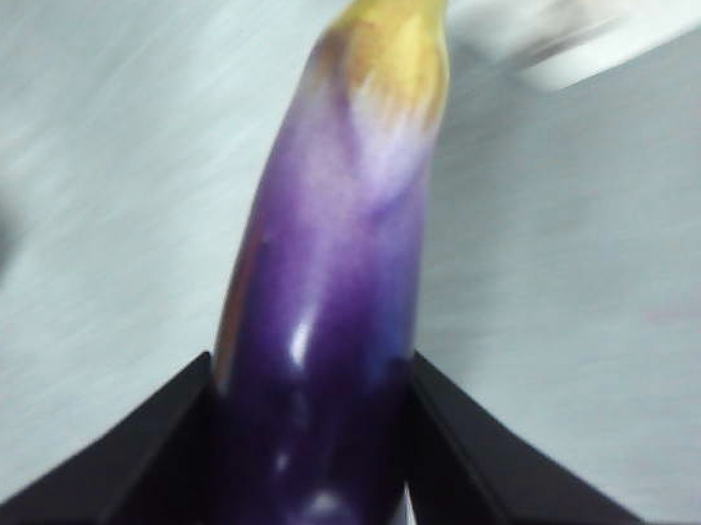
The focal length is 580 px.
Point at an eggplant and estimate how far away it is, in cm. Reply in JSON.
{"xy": [329, 309], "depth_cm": 8.5}
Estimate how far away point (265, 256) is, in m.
0.090
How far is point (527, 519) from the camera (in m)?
0.065
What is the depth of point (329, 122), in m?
0.094
